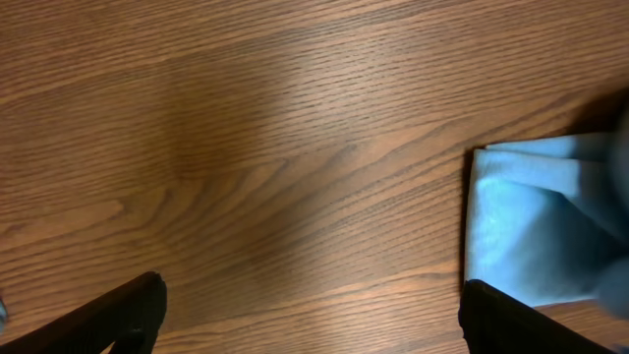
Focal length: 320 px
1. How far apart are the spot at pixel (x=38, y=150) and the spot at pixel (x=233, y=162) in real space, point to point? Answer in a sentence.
Between the spot at pixel (x=38, y=150) and the spot at pixel (x=233, y=162), the distance is 14.1 cm.
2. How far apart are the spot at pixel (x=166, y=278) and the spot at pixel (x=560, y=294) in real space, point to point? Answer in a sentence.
Between the spot at pixel (x=166, y=278) and the spot at pixel (x=560, y=294), the distance is 33.6 cm.
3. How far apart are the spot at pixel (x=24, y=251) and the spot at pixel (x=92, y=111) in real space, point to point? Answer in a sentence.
Between the spot at pixel (x=24, y=251) and the spot at pixel (x=92, y=111), the distance is 12.6 cm.
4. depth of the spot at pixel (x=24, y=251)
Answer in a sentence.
The estimated depth of the spot at pixel (x=24, y=251) from the camera is 24.6 cm.
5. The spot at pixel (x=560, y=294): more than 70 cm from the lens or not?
nope
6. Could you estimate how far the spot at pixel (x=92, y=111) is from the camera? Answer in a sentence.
The range from the camera to the spot at pixel (x=92, y=111) is 22.8 cm.
